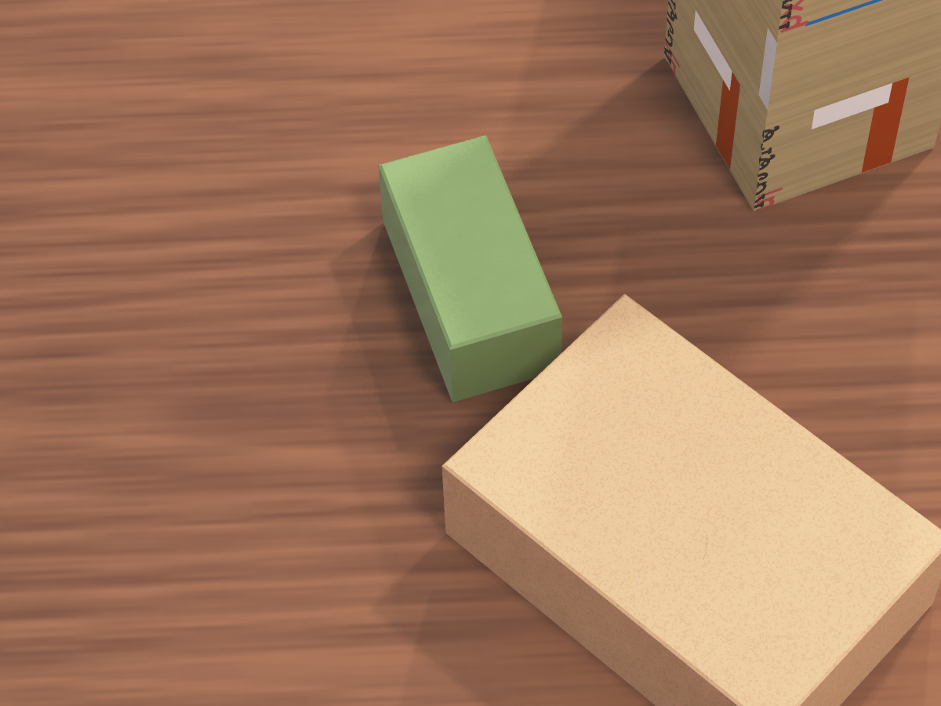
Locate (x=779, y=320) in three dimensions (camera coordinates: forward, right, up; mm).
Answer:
(780, 98, 10)

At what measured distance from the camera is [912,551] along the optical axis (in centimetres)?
68.9

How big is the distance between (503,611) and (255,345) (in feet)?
0.400

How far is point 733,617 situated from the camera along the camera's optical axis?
2.227 feet

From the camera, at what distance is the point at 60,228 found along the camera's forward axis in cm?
80.4

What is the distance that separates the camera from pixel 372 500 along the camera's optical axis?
74.9 cm

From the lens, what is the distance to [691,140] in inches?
32.22

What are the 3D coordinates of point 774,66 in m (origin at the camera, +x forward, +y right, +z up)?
(0.737, 0.091, 0.086)

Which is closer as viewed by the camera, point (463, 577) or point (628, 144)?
point (463, 577)

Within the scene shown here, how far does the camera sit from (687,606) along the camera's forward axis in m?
0.681

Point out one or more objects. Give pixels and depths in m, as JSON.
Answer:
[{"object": "block", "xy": [470, 267], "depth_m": 0.754}]

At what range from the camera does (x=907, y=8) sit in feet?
2.429

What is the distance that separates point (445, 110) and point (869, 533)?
0.224 meters

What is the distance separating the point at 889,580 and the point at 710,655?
56mm

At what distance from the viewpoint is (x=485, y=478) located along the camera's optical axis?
2.308 feet

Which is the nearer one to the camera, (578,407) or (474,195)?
(578,407)

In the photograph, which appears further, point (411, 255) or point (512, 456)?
point (411, 255)

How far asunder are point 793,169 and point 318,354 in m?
0.164
